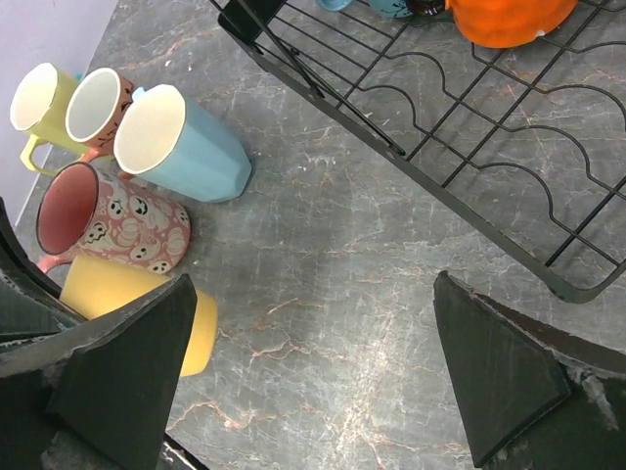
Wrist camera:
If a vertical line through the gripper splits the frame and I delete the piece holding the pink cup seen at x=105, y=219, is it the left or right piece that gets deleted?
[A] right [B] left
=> B
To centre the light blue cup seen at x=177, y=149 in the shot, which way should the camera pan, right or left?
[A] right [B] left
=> B
